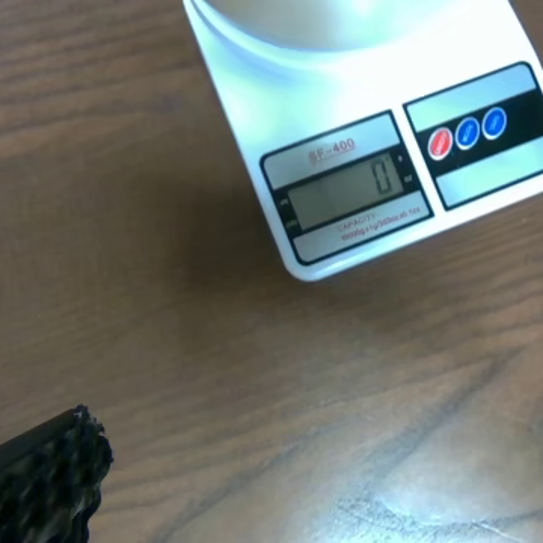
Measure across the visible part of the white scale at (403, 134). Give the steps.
True span ≈ 15.0 cm
Edges: (239, 145), (525, 34)
Span in pixels = √((525 − 239)² + (145 − 34)²) = 307 px
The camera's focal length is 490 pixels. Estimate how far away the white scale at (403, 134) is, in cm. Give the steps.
Distance = focal length × true span ÷ span in pixels = 490 × 15.0 ÷ 307 = 23.9 cm
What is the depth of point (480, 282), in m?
0.24
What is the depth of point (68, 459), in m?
0.09
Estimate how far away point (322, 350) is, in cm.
23.2
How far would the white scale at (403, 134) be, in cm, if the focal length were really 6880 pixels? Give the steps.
Distance = focal length × true span ÷ span in pixels = 6880 × 15.0 ÷ 307 = 336.2 cm
